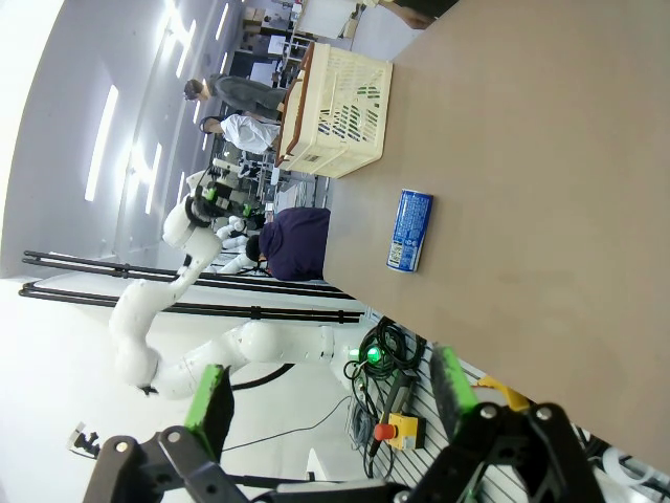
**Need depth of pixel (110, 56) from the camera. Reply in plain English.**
230.4 centimeters from the camera.

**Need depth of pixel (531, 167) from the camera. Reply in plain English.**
38.1 centimeters from the camera.

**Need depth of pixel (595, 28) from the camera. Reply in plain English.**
27.3 centimeters from the camera.

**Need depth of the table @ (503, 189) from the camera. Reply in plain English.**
42.9 centimeters from the camera.

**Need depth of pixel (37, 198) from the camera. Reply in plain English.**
183.6 centimeters from the camera.

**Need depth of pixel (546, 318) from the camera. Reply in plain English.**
33.8 centimeters from the camera.

